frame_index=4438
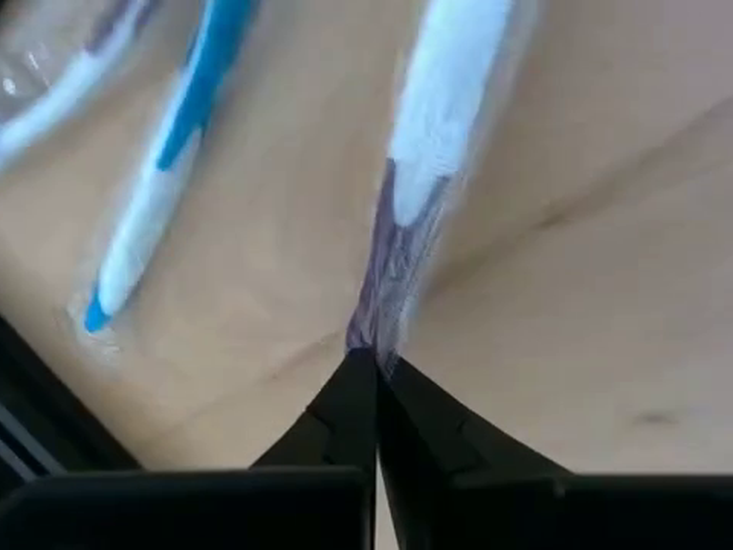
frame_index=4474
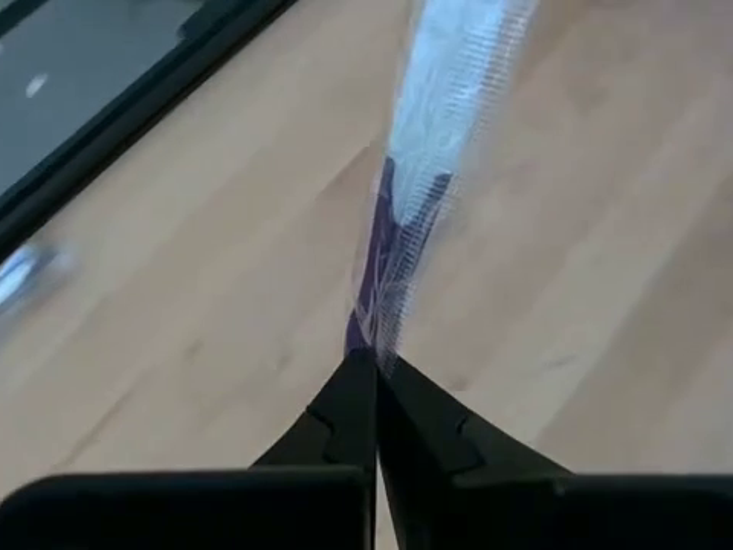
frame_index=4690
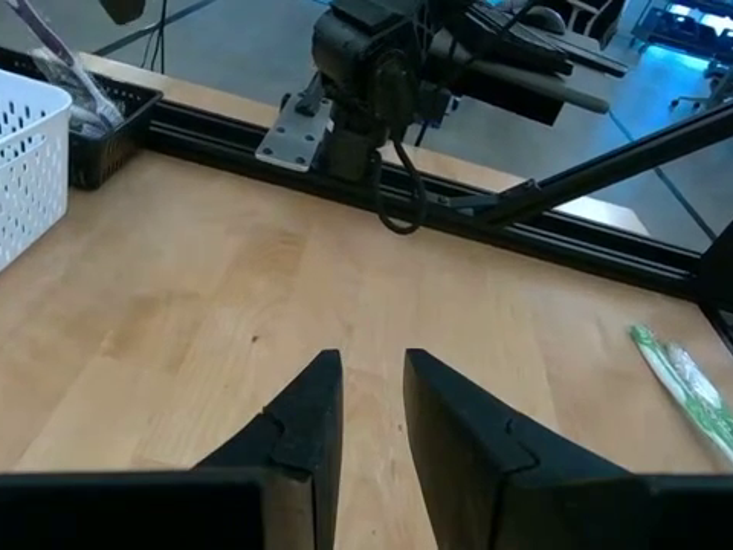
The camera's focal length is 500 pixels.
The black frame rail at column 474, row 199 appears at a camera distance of 46.2 cm.
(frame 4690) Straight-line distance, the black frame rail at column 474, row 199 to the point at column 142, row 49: 293.9 cm.
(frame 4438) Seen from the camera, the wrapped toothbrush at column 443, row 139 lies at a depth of 10.4 cm.
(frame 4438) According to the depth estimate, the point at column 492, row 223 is 11.5 cm from the camera.
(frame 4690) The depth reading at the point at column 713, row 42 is 461.2 cm.
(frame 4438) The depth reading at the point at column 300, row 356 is 13.9 cm.
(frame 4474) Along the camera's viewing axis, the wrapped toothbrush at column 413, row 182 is 9.7 cm out.
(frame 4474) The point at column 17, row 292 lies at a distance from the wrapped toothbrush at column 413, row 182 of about 27.3 cm.
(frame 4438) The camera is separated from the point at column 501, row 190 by 11.1 cm.
